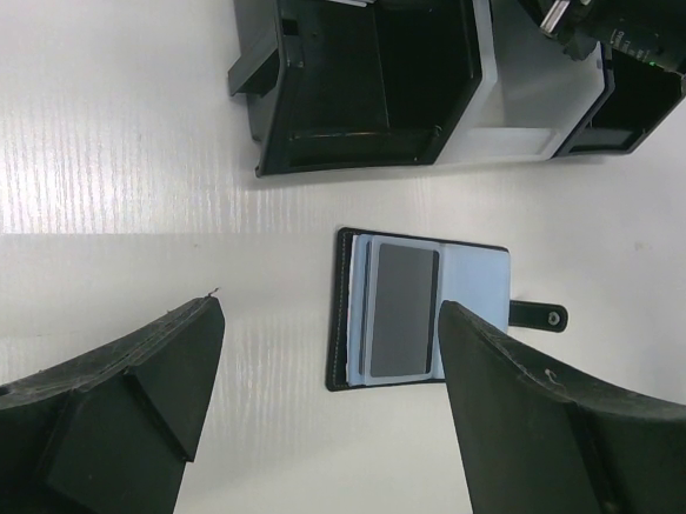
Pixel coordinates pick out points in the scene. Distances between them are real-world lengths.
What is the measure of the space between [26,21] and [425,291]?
26.6 centimetres

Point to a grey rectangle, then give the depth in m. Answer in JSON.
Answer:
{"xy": [401, 311], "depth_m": 0.307}

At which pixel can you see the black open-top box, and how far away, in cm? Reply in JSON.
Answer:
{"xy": [361, 68], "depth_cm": 30.3}

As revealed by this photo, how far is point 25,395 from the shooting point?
69 millimetres

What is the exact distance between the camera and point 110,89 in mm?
231

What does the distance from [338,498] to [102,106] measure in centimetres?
26.7

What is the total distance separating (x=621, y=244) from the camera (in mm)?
460

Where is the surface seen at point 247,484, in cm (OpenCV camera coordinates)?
(-5.5, 13.1, 26.5)

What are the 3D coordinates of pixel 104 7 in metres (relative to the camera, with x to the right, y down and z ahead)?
(-0.121, -0.126, 0.230)

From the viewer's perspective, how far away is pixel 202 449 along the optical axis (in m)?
0.252

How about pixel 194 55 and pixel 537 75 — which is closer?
pixel 194 55

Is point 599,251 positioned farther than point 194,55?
Yes

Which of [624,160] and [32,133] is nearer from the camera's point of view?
[32,133]

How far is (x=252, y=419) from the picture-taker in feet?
0.875

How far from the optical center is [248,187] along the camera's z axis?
0.267 m

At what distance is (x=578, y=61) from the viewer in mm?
319

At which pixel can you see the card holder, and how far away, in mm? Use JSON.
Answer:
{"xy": [426, 311], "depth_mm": 318}

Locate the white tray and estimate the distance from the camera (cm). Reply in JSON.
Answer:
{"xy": [525, 86], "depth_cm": 35.8}

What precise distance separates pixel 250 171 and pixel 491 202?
19.8 cm

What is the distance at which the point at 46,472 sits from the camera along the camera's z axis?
63 mm

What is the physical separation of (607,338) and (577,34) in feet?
1.033
